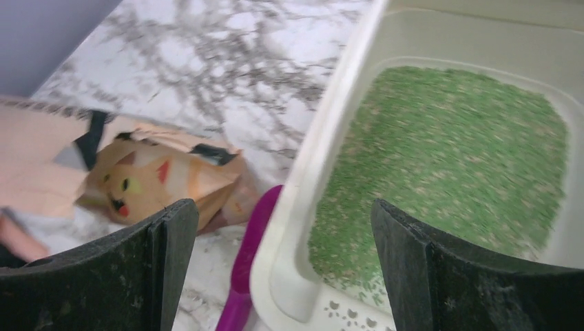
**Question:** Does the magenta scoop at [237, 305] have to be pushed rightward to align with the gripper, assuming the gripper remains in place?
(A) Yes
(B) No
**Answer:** A

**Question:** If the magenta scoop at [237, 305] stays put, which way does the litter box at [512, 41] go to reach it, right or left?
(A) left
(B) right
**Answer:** A

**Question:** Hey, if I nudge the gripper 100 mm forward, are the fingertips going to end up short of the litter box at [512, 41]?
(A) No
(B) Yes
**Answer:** B

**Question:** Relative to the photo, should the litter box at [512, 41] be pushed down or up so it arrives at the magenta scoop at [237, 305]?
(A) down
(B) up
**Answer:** A

